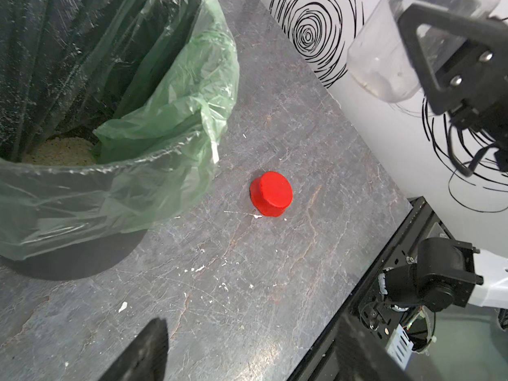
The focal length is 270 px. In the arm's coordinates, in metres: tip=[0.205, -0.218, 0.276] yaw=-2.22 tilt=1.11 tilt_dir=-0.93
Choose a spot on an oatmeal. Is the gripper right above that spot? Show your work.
Oatmeal: at (62, 147)
Spot straight below the gripper: (133, 348)
Gap right in the picture ≈ -0.123 m
Gap up in the picture ≈ 0.187 m
Picture right, in the arm's axes = (cos(yaw), sin(yaw)) = (cos(-2.22), sin(-2.22)) = (-0.605, -0.797)
Picture up, in the arm's axes = (-sin(yaw), cos(yaw)) = (0.797, -0.605)
Move = gap right × picture right + gap up × picture up = -0.123 × (-0.605, -0.797) + 0.187 × (0.797, -0.605) = (0.223, -0.015) m
Target = tip + move = (0.205, -0.218) + (0.223, -0.015) = (0.428, -0.233) m
Length of the move = √(0.223² + (-0.015)²) = 0.224 m
Lined up (within 0.02 m)? 0.224 ≥ 0.02, so no
